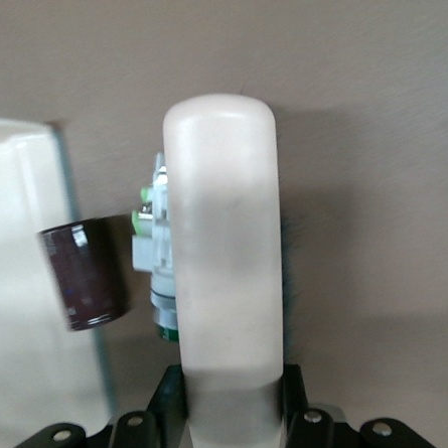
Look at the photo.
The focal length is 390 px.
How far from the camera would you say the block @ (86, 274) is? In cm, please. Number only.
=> 17.8
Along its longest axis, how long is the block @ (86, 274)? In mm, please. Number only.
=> 50
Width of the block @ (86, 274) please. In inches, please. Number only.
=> 1.1
